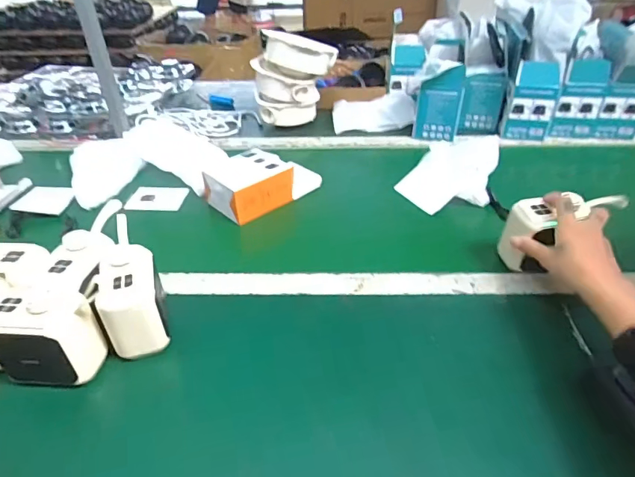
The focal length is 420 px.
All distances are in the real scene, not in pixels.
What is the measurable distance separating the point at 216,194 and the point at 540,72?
0.66 meters

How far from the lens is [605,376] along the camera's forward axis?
37.8 cm

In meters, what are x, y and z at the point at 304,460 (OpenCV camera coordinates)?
(-0.013, 0.226, 0.431)

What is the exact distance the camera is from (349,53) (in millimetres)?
2158

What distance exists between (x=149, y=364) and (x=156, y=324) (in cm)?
5.0

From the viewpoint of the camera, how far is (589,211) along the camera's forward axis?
524 millimetres

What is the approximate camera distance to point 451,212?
0.69 meters

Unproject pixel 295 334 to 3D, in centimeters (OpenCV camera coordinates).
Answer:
(-2.5, 10.8, 47.8)

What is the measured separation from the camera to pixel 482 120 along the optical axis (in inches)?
37.07

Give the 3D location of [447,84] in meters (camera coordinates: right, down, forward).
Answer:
(0.256, -0.304, 0.837)

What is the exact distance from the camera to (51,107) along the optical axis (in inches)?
38.23

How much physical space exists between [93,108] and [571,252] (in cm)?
97.9

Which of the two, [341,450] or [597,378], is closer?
[597,378]

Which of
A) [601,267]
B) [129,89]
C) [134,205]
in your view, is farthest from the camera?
[129,89]

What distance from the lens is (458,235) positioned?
2.237 ft

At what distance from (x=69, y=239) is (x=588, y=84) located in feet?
3.14

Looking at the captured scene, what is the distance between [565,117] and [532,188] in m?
0.16

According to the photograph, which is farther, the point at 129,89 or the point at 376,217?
the point at 129,89

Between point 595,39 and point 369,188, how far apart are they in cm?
57.3

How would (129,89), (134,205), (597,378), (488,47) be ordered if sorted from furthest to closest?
(129,89) → (488,47) → (134,205) → (597,378)

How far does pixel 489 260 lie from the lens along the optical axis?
65.4cm

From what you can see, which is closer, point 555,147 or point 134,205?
point 134,205

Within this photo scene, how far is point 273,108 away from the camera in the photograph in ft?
3.04
